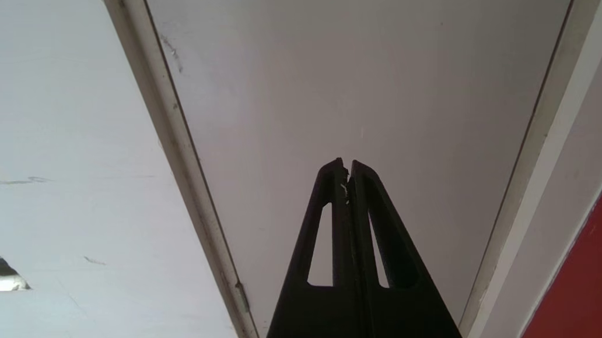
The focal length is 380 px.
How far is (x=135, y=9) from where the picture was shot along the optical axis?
0.475 metres

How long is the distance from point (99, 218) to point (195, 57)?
350 mm

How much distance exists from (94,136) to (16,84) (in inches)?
4.28

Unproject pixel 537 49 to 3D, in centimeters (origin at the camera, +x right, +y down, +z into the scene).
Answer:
(30.0, -15.1, 47.4)

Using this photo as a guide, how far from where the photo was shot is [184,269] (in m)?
0.742

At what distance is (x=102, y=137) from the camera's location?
0.557 m

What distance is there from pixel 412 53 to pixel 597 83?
0.230 m

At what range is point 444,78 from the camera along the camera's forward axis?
505 mm

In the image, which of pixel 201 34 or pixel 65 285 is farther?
pixel 65 285

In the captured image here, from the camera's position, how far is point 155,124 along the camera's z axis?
1.777ft

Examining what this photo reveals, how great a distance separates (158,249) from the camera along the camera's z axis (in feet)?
2.321

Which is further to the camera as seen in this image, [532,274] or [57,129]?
[532,274]

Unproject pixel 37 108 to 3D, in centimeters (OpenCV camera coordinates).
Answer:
(-35.9, -8.3, 53.4)

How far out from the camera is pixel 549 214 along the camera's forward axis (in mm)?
595

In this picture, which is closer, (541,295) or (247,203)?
(247,203)

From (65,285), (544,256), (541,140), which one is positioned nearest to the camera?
(541,140)

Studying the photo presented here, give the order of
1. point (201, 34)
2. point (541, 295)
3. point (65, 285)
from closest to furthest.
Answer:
1. point (201, 34)
2. point (541, 295)
3. point (65, 285)

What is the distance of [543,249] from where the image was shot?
64.6 centimetres

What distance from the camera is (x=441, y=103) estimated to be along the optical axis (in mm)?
526

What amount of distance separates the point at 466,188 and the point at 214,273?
0.496m

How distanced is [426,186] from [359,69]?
0.774 feet

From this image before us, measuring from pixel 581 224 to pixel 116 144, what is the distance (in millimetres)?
741

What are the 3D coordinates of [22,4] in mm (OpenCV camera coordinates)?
(-316, -186, 451)
